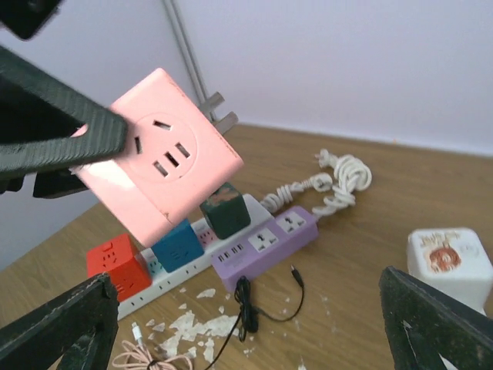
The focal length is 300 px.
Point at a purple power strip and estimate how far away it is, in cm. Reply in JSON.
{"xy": [276, 239], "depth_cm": 42.1}
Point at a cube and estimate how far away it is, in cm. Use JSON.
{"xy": [225, 211], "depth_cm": 42.2}
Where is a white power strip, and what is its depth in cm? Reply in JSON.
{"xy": [165, 280], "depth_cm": 42.1}
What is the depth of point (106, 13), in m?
0.66
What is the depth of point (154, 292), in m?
0.42
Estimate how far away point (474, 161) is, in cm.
48.5
